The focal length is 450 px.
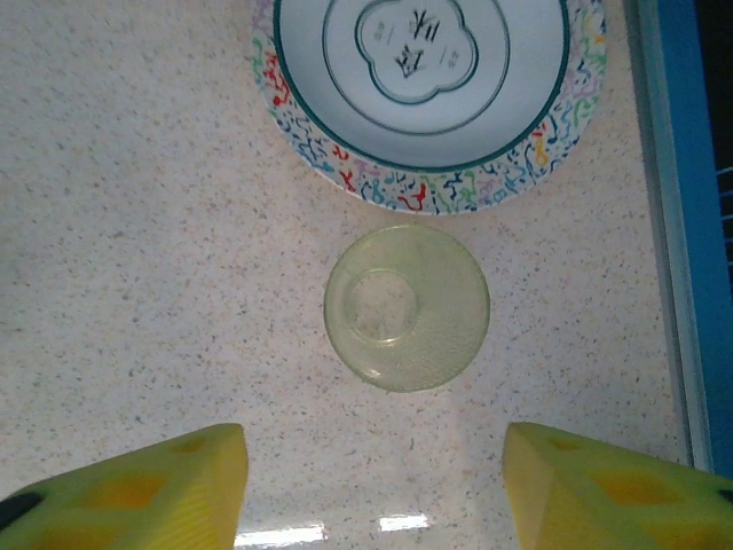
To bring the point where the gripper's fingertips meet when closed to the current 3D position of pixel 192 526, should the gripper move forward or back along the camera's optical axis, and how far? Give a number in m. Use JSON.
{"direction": "back", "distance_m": 0.026}

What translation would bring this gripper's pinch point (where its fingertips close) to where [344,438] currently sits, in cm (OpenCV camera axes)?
(-1.8, 7.8, 22.4)

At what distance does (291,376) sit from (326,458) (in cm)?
6.3

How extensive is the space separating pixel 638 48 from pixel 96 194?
0.44 m

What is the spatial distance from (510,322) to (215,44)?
298 millimetres

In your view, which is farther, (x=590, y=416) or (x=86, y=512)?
(x=590, y=416)

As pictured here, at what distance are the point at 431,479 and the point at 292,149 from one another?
0.25 m

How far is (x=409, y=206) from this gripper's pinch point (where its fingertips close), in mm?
232

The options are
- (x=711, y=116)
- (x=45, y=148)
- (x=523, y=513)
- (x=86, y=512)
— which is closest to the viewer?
(x=86, y=512)

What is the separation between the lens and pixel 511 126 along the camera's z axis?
11.97 inches

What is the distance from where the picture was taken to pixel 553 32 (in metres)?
0.31

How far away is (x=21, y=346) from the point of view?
0.30 m

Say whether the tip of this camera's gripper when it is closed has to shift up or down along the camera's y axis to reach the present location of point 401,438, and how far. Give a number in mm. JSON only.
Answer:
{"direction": "down", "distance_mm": 79}

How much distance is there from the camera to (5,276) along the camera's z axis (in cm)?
30.6

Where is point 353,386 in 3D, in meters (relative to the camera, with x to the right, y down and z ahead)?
(-0.011, 0.076, 0.320)

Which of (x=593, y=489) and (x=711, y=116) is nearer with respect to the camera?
(x=593, y=489)

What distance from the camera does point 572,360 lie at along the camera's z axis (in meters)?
0.33

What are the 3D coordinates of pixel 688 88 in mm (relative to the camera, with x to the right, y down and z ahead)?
(264, -157, 364)

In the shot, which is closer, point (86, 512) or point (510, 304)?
point (86, 512)

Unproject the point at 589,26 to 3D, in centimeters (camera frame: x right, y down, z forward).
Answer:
(16.5, -18.8, 33.0)

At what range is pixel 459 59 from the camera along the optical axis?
320mm

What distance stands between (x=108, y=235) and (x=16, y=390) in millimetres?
121

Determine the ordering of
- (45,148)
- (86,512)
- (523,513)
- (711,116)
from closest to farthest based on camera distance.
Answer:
1. (86,512)
2. (523,513)
3. (45,148)
4. (711,116)

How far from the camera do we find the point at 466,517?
320 millimetres

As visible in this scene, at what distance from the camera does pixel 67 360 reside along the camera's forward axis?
30.6 centimetres

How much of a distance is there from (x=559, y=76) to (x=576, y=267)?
137 mm

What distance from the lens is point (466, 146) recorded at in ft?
1.00
